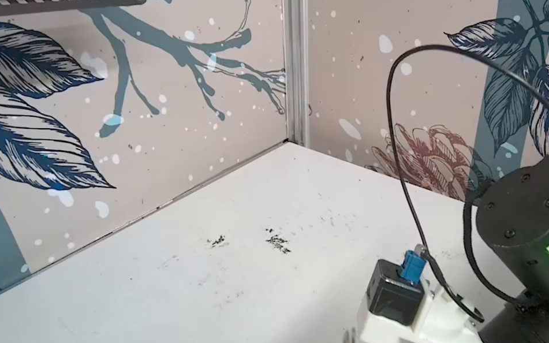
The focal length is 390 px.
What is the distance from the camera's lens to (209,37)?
742mm

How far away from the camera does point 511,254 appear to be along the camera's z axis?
207 mm

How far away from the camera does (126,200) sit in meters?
0.708

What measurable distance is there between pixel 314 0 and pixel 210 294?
1.921 feet

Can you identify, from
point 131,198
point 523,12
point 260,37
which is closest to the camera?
point 523,12

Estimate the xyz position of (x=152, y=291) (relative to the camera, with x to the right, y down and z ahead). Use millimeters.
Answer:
(-153, 145, 546)

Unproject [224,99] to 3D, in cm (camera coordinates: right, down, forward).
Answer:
(-9.4, -13.5, 80.5)

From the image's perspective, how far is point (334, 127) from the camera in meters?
0.901

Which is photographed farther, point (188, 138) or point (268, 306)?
point (188, 138)

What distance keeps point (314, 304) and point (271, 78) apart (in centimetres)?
52.0

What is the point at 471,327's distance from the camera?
0.260m

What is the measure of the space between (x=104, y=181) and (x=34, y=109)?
139mm

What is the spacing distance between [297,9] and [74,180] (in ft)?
1.693

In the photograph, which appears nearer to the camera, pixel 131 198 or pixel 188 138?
pixel 131 198

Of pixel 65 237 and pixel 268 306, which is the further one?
pixel 65 237

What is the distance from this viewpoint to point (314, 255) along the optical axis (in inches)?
22.75

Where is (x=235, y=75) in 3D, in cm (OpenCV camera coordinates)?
(-7.3, -18.2, 80.9)

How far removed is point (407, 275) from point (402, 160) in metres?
0.589

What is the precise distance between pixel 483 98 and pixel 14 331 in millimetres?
731

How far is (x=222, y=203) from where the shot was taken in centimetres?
71.3

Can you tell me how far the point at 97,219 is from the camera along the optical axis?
0.680 m

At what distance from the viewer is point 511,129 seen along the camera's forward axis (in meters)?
0.620

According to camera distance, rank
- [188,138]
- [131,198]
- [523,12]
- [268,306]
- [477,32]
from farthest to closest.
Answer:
[188,138]
[131,198]
[477,32]
[523,12]
[268,306]
